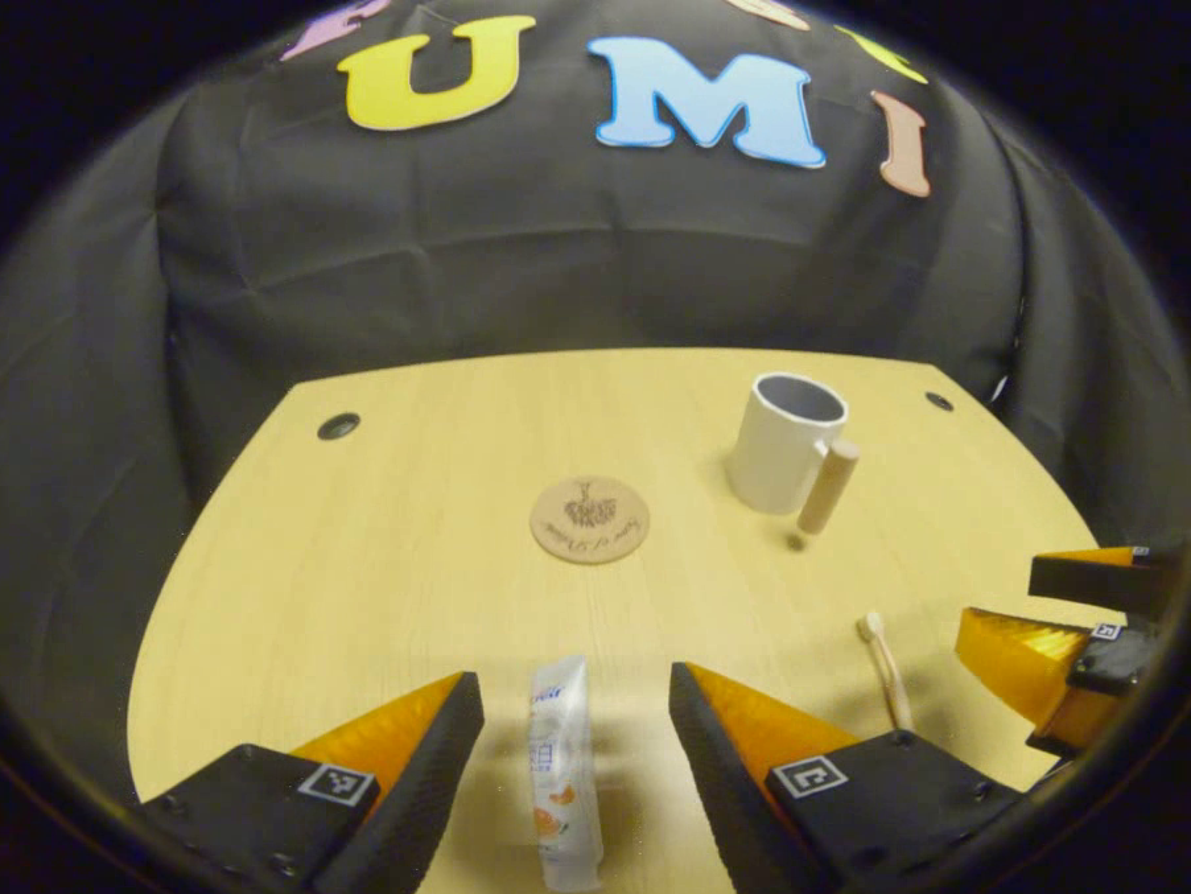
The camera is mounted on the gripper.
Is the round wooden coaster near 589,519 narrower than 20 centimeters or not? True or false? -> True.
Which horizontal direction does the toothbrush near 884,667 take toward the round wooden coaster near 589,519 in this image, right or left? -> left
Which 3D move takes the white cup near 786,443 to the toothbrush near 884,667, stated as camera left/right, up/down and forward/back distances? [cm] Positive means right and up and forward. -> (6.7, -18.9, -7.0)
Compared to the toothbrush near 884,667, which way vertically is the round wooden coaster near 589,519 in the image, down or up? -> up
